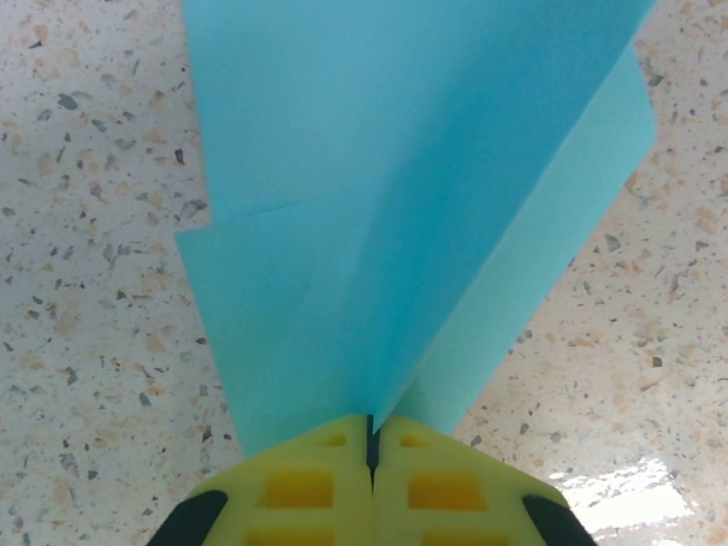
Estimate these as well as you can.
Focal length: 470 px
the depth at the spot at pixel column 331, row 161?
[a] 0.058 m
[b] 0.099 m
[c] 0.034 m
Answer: [b]
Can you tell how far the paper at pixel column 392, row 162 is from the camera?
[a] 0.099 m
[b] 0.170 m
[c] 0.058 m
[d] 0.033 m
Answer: [a]
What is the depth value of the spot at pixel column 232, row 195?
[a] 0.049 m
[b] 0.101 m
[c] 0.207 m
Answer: [b]
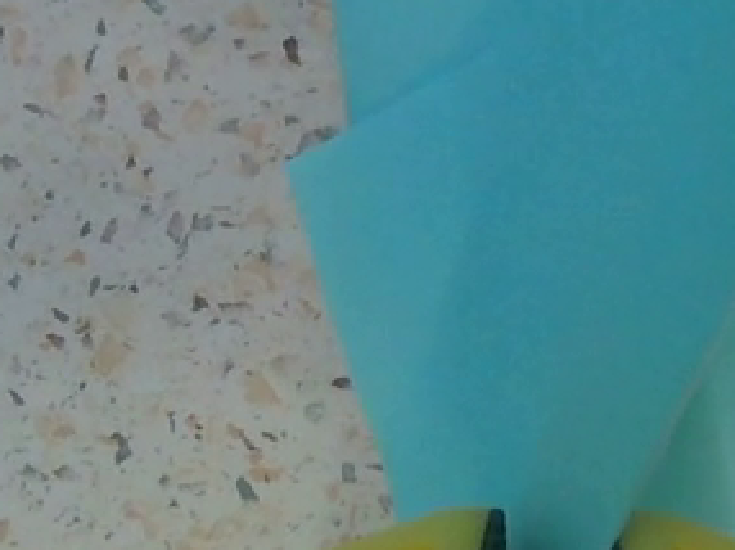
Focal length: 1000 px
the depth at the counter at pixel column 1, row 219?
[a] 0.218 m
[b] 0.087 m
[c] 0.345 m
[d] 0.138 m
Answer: [d]
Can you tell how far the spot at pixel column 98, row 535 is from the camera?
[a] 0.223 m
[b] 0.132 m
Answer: [b]
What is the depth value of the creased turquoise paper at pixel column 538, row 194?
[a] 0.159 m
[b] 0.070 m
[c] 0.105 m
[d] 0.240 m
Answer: [c]
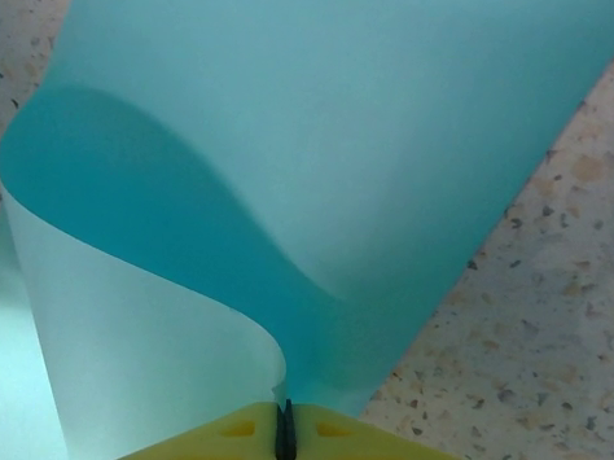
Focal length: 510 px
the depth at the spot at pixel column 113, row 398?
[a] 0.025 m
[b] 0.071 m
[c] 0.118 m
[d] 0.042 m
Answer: [c]
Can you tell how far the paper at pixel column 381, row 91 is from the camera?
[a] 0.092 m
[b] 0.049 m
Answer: [a]
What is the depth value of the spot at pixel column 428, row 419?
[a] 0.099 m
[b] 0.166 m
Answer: [a]
